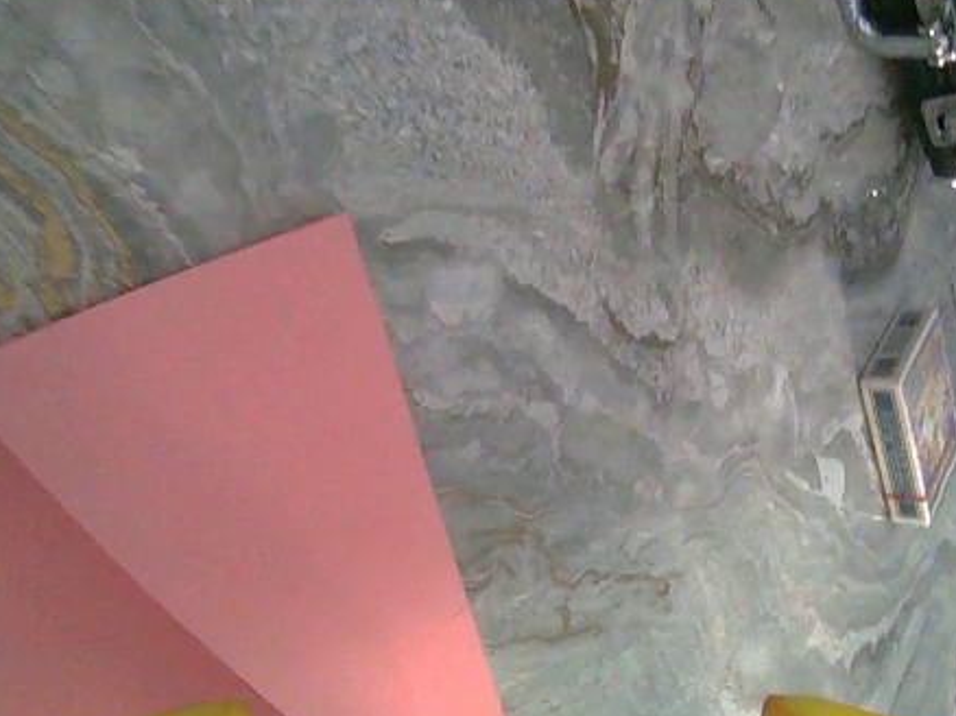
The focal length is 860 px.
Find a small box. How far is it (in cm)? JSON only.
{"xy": [909, 396], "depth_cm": 38.3}
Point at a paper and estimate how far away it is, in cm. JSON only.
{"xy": [158, 505], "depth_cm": 15.2}
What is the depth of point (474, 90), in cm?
20.1
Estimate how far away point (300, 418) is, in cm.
17.3
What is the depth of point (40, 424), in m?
0.14
